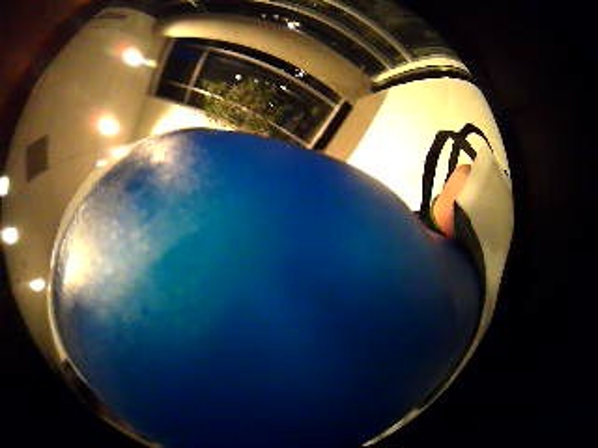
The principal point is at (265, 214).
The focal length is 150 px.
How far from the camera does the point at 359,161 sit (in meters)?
0.518

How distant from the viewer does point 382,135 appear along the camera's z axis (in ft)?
1.403
